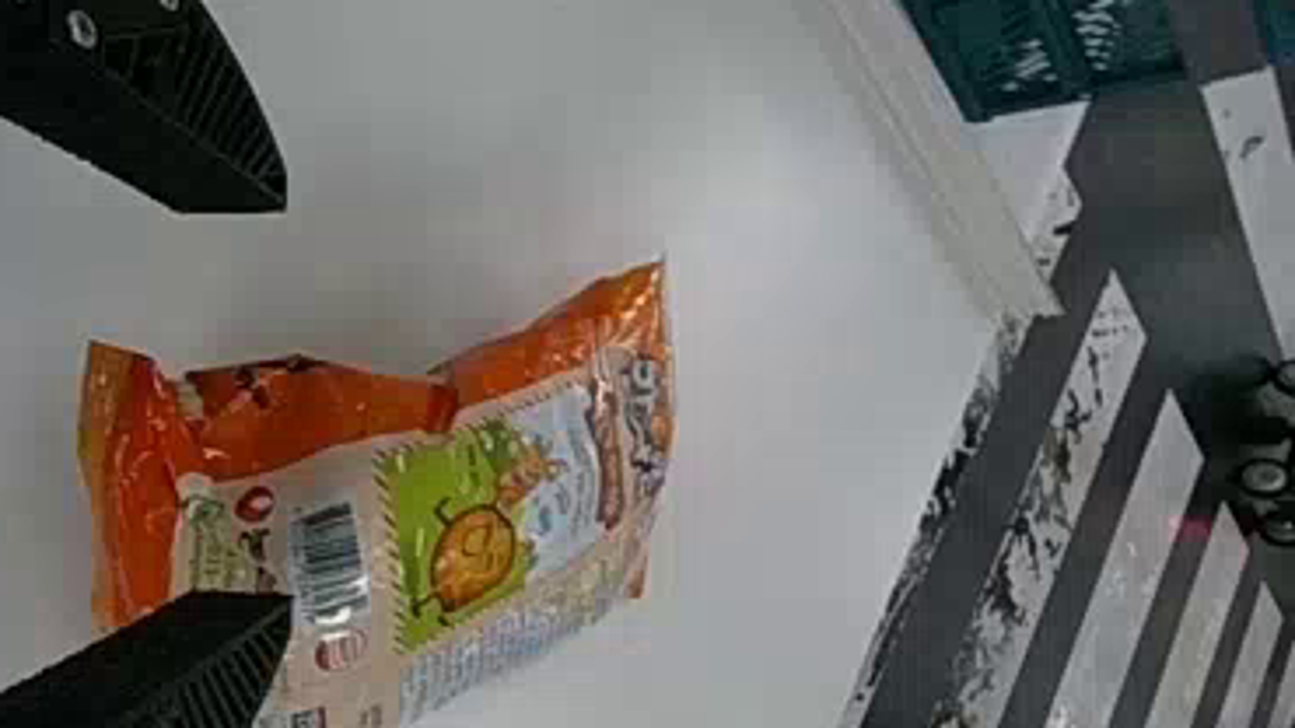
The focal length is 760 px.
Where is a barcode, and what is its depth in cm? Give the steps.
Pixel: (327, 572)
Edge pixels: (291, 572), (363, 557)
Size in the image = √((363 - 291)² + (572 - 557)²) = 74 px
Real size ≈ 2.0 cm
Depth = focal length × real size / size in the image = 760 × 2.0 / 74 = 20.5 cm
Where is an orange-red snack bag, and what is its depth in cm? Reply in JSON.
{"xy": [435, 498], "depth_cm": 23.5}
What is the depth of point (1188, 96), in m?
2.559
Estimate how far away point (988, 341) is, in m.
0.558
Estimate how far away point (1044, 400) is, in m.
2.239
